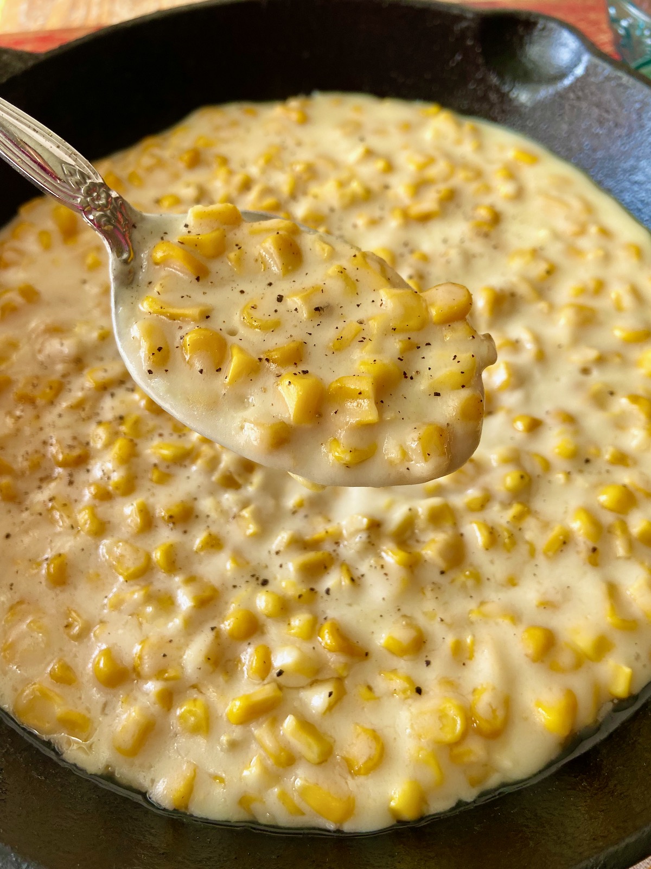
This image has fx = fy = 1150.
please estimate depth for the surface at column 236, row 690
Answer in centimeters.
20.5 cm
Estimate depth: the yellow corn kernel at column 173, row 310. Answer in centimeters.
20.0 cm
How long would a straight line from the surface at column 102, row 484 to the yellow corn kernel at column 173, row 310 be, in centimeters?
4.5 cm
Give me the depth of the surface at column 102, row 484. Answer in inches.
8.9 in
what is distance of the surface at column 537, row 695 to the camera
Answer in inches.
8.0 in
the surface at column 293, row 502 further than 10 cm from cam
yes
